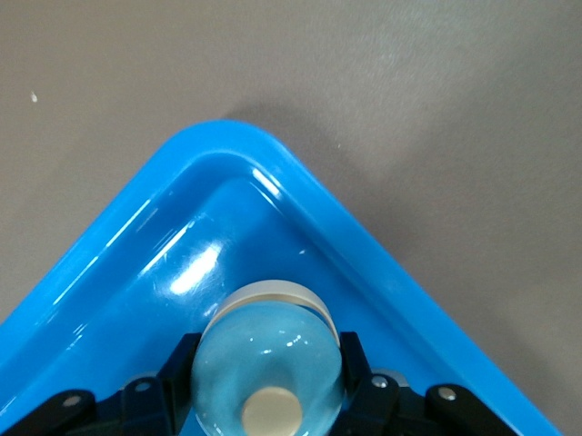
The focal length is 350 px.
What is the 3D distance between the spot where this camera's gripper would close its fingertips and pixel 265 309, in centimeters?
4.4

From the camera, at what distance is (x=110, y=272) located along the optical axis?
161 mm

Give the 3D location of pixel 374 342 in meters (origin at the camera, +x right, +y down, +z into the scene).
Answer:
(0.041, 0.062, 0.176)

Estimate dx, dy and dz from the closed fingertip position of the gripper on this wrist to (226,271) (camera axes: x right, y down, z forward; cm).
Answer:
(-2.2, -3.4, 1.2)

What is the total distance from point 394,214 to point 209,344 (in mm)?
101

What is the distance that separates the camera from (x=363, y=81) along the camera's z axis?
16.1 centimetres

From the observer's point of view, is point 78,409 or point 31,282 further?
point 31,282

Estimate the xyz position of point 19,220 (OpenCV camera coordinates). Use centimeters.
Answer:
(-14.6, 0.0, 18.6)

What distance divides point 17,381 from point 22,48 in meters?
0.168

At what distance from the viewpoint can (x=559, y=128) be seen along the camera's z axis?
157 millimetres

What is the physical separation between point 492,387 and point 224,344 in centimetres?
11.2

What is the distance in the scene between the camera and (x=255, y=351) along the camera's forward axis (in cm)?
11.8

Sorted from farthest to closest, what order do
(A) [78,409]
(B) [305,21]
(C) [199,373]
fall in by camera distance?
1. (B) [305,21]
2. (C) [199,373]
3. (A) [78,409]

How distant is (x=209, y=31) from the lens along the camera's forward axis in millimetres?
163

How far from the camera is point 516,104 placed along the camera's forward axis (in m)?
0.157

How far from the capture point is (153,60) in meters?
0.167

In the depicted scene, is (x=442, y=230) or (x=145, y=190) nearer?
(x=145, y=190)

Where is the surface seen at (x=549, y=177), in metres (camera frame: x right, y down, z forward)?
(0.118, -0.019, 0.160)

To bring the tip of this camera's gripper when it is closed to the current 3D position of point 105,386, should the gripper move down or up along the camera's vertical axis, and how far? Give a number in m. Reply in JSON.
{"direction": "down", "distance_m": 0.031}

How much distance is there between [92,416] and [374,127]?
15.3 centimetres

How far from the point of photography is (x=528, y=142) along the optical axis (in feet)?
0.521

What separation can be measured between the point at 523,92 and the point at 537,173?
0.038 metres

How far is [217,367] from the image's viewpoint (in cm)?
11.9

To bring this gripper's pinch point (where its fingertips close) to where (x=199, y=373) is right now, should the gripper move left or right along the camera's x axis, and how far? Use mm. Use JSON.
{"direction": "left", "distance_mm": 22}

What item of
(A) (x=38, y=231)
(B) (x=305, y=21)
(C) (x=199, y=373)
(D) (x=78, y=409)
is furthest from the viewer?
(A) (x=38, y=231)

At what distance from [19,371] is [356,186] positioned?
187 millimetres

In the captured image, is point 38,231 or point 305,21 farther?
point 38,231
